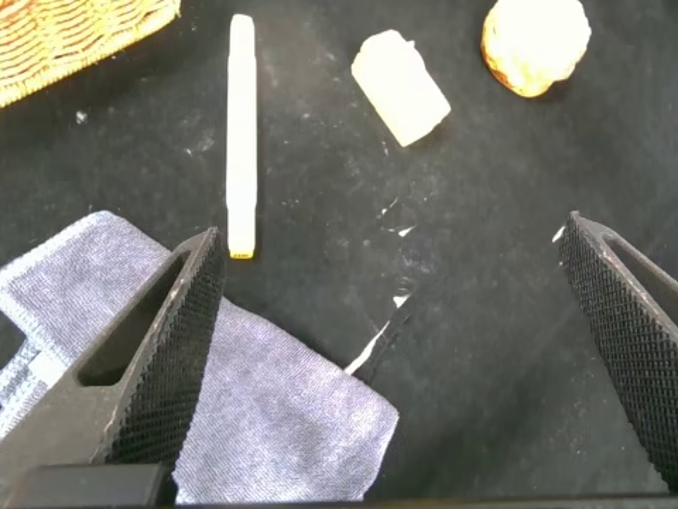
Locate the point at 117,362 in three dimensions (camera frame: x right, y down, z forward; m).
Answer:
(-0.038, 0.019, 0.080)

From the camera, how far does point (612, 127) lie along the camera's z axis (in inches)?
15.12

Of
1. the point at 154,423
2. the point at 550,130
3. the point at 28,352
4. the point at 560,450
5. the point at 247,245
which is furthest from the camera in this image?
the point at 550,130

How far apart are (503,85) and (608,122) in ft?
0.36

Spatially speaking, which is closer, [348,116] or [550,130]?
[348,116]

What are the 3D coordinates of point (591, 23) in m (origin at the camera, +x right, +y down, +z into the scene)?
(0.236, -0.216, 0.413)

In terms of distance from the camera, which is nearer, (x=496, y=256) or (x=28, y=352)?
(x=28, y=352)

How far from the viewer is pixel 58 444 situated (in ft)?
0.21

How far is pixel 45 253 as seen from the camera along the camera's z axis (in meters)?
0.20

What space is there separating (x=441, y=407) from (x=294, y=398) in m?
0.10

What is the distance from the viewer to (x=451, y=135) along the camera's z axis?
1.069 ft

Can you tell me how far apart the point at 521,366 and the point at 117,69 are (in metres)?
0.30

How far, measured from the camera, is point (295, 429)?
21.2cm

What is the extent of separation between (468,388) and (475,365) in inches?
0.59

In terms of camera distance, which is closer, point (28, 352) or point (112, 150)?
point (28, 352)

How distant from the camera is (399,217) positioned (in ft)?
0.96

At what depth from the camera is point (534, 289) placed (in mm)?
313

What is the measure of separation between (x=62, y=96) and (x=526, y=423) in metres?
0.33

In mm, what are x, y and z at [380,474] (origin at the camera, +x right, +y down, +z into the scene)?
(23, 119, 246)

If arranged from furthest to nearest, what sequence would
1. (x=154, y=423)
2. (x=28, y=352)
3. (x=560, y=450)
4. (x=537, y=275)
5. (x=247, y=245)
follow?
(x=537, y=275) > (x=560, y=450) > (x=247, y=245) > (x=28, y=352) > (x=154, y=423)

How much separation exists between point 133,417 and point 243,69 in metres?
0.25

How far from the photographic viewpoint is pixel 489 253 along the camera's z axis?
30.9 cm

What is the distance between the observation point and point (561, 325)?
1.022 ft
